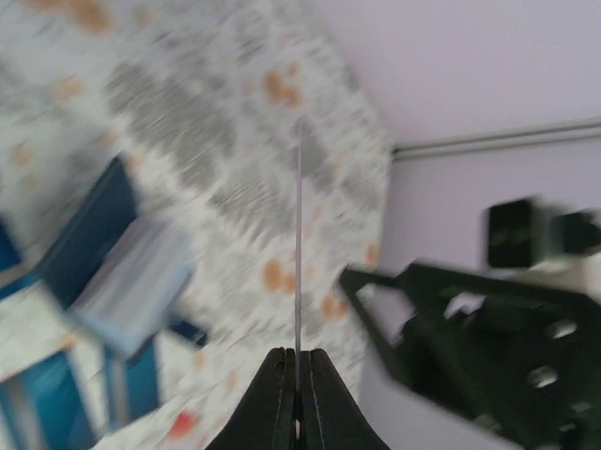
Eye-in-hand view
depth check: the surface at [271, 79] beyond the surface at [116, 307]? Return a boolean.
true
Find the distance between the surface at [116, 307] and the surface at [524, 250]. Measure in centimeters. Digits only.
26.9
The surface at [52, 416] is how far from the camera in centimeters? Digits only.
28.6
Please tell me the depth of the surface at [198, 173] as seen from the camera. Measure in centimeters. Digits only.
40.6
